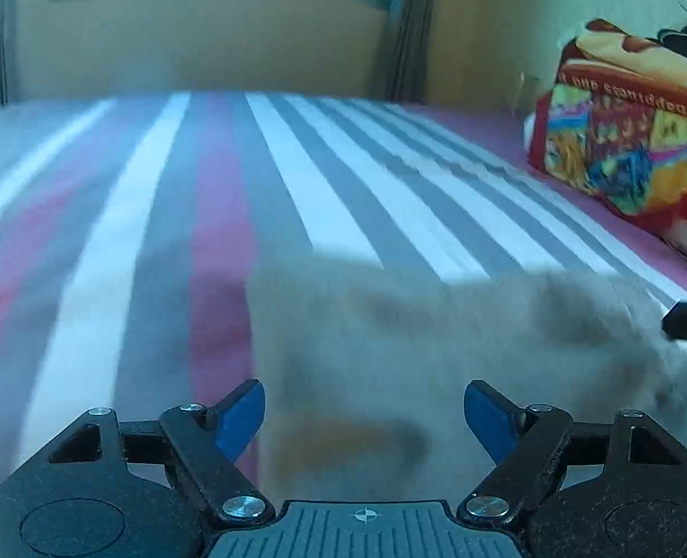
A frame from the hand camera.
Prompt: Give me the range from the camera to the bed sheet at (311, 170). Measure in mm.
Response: 496

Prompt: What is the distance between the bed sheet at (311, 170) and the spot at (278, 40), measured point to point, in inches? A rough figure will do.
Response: 58

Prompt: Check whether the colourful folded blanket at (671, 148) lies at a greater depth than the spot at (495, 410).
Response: Yes.

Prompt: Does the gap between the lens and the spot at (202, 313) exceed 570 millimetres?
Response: No.

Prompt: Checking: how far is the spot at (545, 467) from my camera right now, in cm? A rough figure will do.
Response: 7

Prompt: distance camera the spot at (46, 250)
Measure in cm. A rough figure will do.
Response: 27

